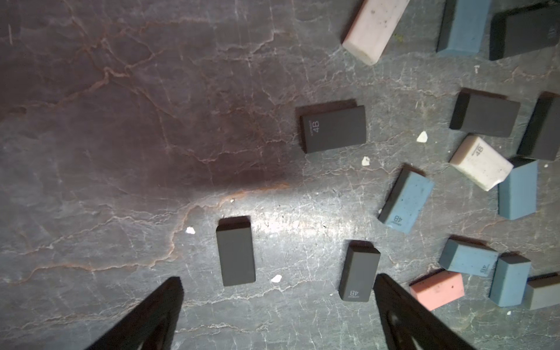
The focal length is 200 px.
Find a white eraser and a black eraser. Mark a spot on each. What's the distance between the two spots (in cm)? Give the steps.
White eraser: pixel (481, 162), depth ≈ 15.4 cm
Black eraser: pixel (333, 128), depth ≈ 13.5 cm
Offset in the image plane ≈ 12.3 cm
Depth offset = 15.4 - 13.5 = 1.9 cm
Total distance = sqrt(offset in the image plane^2 + depth offset^2) = sqrt(12.3^2 + 1.9^2) = 12.4 cm
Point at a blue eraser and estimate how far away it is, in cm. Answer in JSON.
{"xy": [406, 201], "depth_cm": 15.3}
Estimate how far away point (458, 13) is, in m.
0.128
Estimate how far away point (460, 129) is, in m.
0.147
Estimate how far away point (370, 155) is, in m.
0.152
